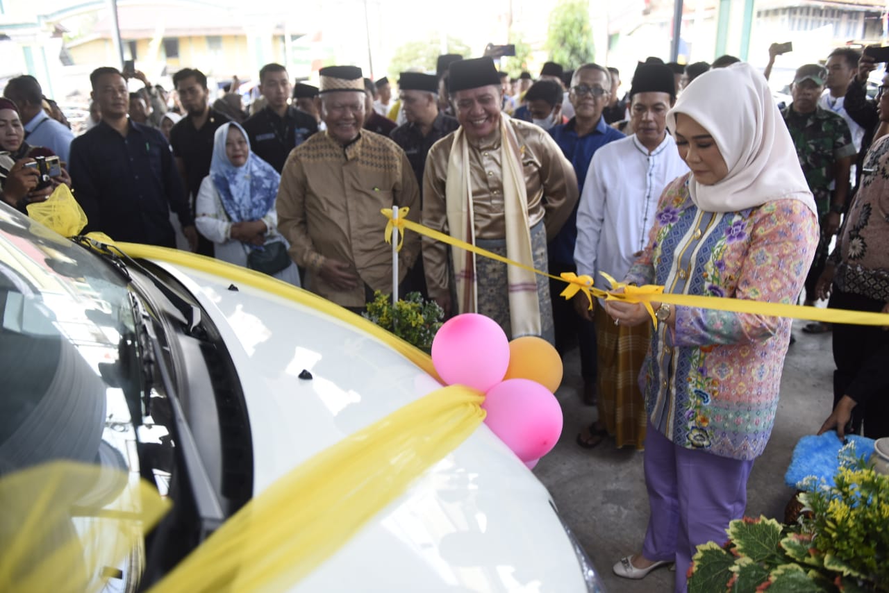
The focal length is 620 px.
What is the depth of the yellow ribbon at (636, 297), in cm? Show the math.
Endpoints: (602, 300), (657, 300)
Actual size ≈ 16.4 cm
Apparent size = 657 - 602 = 55 px
Distance from the camera = focal length · actual size / apparent size = 620 · 16.4 / 55 = 184.9 cm
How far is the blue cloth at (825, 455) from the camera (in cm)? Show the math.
Endpoints: (789, 464), (874, 450)
Actual size ≈ 32.8 cm
Apparent size = √((874 - 789)² + (464 - 450)²) = 86 px
Distance from the camera = focal length · actual size / apparent size = 620 · 32.8 / 86 = 236.5 cm
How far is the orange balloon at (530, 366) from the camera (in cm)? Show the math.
Endpoints: (509, 354), (563, 370)
Actual size ≈ 18.6 cm
Apparent size = √((563 - 509)² + (370 - 354)²) = 56 px
Distance from the camera = focal length · actual size / apparent size = 620 · 18.6 / 56 = 205.9 cm
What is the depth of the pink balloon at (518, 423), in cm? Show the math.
Endpoints: (495, 385), (554, 446)
Actual size ≈ 22.9 cm
Apparent size = √((554 - 495)² + (446 - 385)²) = 85 px
Distance from the camera = focal length · actual size / apparent size = 620 · 22.9 / 85 = 167.0 cm
